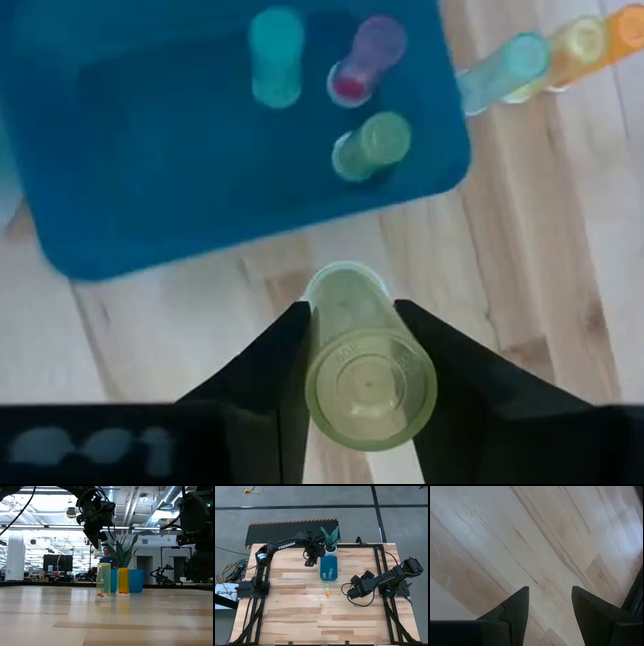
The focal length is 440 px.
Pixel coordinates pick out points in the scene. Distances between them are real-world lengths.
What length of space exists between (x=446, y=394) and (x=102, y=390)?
21.9 cm

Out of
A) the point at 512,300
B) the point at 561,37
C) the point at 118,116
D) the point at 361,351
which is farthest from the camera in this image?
the point at 512,300

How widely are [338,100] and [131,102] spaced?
11.1cm

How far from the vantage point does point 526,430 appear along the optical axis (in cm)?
5.1

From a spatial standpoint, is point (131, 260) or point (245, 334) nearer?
point (131, 260)

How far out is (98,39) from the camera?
0.215 metres

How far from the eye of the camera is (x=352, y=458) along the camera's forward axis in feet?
0.840

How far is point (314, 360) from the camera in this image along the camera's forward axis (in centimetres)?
7.8

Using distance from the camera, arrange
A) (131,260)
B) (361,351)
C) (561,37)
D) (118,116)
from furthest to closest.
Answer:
(118,116) → (561,37) → (131,260) → (361,351)

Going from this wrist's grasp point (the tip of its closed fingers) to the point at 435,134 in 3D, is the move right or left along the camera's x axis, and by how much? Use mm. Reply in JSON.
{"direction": "right", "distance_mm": 44}

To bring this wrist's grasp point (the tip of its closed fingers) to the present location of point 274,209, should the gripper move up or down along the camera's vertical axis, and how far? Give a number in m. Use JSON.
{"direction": "up", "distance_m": 0.038}

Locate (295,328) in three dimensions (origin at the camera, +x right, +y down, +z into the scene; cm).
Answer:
(-0.5, 1.8, 8.8)

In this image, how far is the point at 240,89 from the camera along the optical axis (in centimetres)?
23.9

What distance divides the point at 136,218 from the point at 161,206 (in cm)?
1.5

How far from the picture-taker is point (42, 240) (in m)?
0.166

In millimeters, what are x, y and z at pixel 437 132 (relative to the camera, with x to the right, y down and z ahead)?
(54, -51, 205)

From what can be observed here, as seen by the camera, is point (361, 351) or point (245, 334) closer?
point (361, 351)

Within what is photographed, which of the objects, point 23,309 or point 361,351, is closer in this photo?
point 361,351

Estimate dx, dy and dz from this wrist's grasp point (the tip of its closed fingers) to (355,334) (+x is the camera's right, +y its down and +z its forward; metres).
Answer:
(-0.003, -0.004, -0.033)

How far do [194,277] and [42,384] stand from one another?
9.8cm

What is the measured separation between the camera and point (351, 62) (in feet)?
0.652

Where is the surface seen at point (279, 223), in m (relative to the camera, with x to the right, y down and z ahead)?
(-0.022, -0.009, 0.222)

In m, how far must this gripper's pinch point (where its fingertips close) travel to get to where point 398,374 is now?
0.033

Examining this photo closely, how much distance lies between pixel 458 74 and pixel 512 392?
23.9 centimetres

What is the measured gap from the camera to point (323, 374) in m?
0.076

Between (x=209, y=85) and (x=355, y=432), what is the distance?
0.690 ft

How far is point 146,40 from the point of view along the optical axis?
0.227 m
